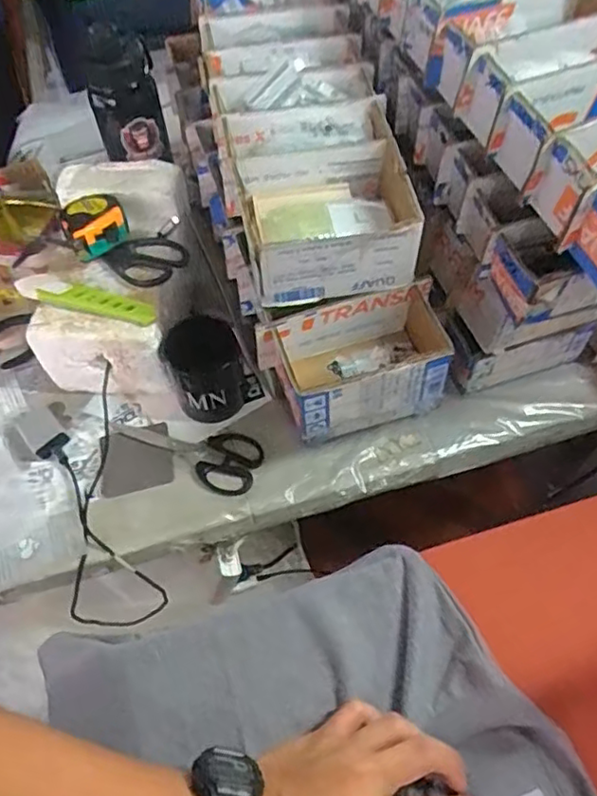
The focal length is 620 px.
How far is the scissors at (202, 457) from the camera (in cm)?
70.0
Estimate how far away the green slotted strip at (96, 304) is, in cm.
66.0
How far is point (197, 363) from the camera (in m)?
0.649
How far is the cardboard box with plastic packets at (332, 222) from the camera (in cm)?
60.8
